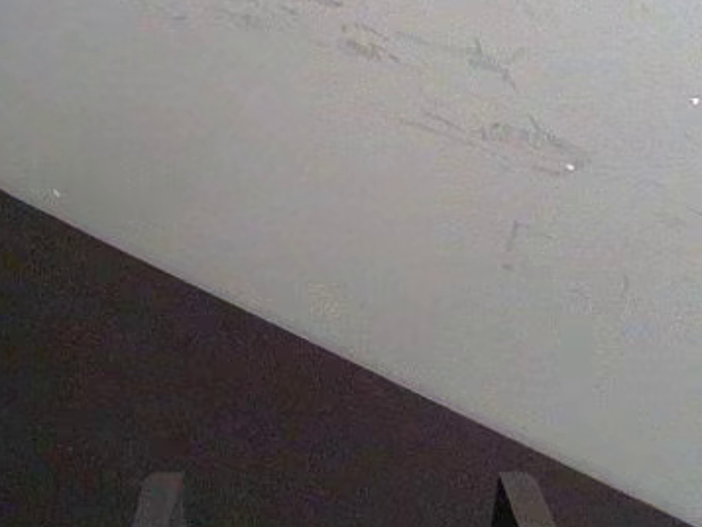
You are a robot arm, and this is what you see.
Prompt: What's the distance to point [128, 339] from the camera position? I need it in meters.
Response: 0.383

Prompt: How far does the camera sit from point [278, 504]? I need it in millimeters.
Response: 332

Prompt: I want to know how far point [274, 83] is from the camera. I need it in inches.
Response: 15.9

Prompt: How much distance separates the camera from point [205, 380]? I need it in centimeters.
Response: 37.9

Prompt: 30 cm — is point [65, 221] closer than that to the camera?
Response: No

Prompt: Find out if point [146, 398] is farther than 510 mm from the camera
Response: No

